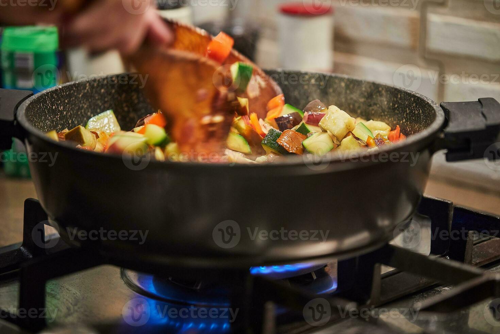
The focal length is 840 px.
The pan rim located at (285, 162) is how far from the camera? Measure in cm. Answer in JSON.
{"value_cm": 47.3}
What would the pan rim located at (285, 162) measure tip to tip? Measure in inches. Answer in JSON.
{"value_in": 10.0}
